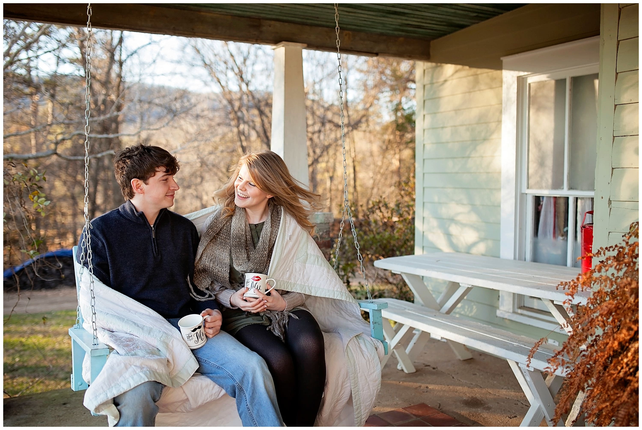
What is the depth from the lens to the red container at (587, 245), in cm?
305.3
